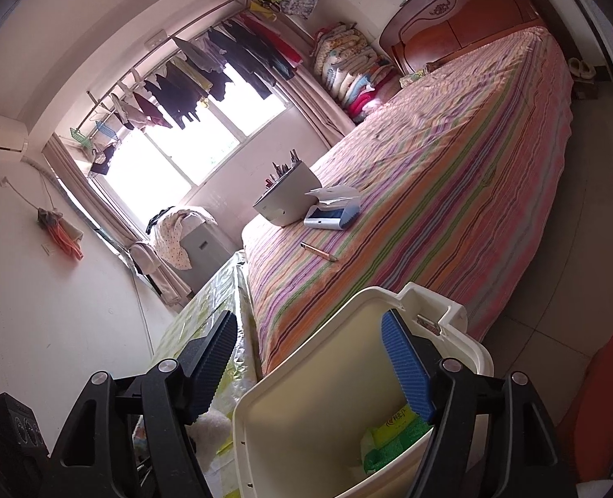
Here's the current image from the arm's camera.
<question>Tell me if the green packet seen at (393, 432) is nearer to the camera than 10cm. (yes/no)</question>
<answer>No.</answer>
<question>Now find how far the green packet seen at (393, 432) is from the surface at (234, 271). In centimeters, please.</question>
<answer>71.1</answer>
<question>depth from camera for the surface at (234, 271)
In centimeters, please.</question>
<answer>83.5</answer>
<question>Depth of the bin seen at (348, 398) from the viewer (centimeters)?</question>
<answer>25.6</answer>
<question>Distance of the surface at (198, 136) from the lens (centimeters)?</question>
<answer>249.7</answer>
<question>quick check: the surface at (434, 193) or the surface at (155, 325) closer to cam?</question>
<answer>surface at (434, 193)</answer>
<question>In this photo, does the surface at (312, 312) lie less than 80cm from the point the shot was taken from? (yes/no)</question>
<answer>Yes.</answer>
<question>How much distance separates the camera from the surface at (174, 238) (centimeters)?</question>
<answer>201.6</answer>
